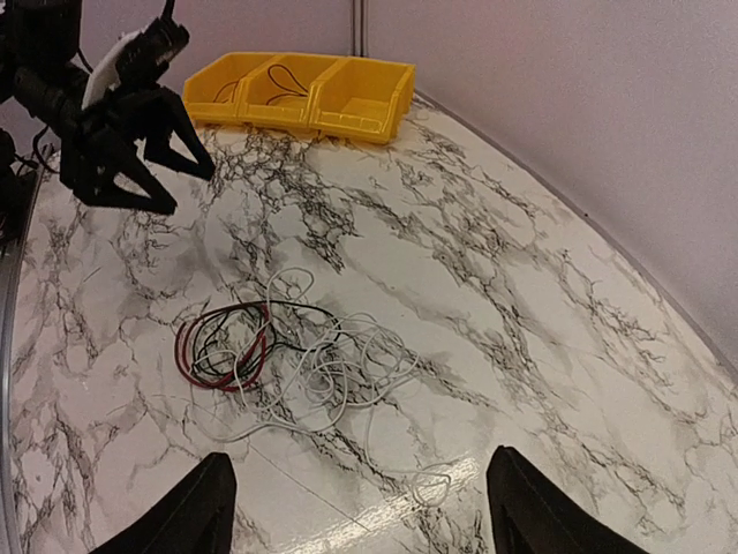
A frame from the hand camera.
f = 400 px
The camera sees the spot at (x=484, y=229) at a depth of 44.3 centimetres.
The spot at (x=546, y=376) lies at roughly 32.0 centimetres from the camera.
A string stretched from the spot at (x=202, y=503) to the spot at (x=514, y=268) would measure 39.2 centimetres.
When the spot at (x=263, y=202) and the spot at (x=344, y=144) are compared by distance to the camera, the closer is the spot at (x=263, y=202).
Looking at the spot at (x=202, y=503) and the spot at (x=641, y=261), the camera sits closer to the spot at (x=202, y=503).
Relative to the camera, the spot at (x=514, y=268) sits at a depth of 40.3 centimetres.
